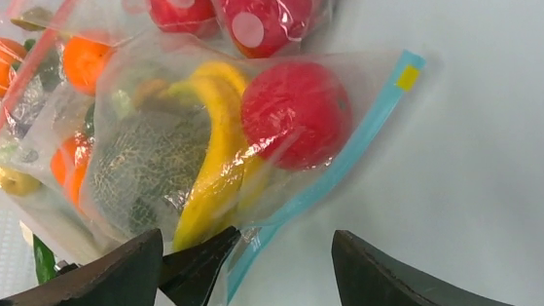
Input: If y grows downward from the top of the photo, does the blue strip have a smaller y than the red round fruit at pixel (182, 9)?
Output: no
Input: Claim one: the blue strip sits left of the netted melon. Claim two: the blue strip sits right of the netted melon. Which claim is true, the second claim or the first claim?
Output: the second claim
Input: Were the netted melon exchanged with an item placed at the very middle of the picture, in which direction, right or left, would the item be carried?
Output: left
Input: Suppose the blue strip is to be moved into the red round fruit at pixel (182, 9)'s column of the photo. Is the needed shift toward the left?
Output: yes
Input: If you cropped rows off the bottom of the photo one at a time, which of the netted melon or the red round fruit at pixel (182, 9) would disappear first?
Output: the netted melon
Input: Suppose you tipped the photo onto its side so its top edge faced right. Which of the netted melon or the blue strip would sit nearer the right edge?
Output: the blue strip
